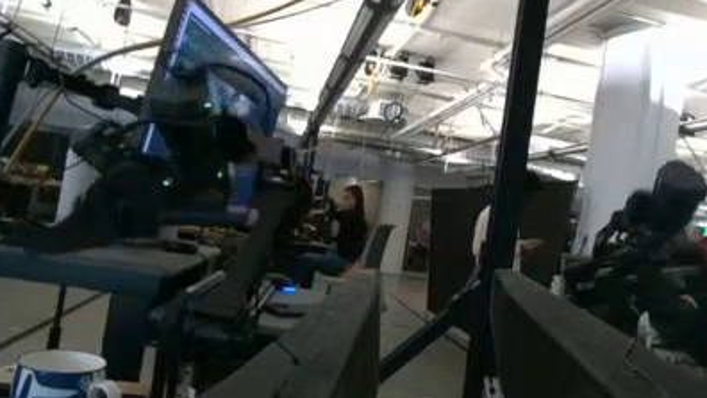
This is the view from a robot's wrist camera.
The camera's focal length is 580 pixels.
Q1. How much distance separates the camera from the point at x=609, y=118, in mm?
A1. Around 3599 mm.

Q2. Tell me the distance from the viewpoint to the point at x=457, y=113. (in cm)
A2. Around 490.4 cm.

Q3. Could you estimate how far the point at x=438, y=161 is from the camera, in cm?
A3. Around 489.4 cm.

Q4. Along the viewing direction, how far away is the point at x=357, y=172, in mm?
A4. Around 4790 mm.

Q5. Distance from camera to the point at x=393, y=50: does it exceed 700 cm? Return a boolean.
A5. False

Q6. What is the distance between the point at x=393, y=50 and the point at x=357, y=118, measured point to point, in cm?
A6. Around 62.6 cm.

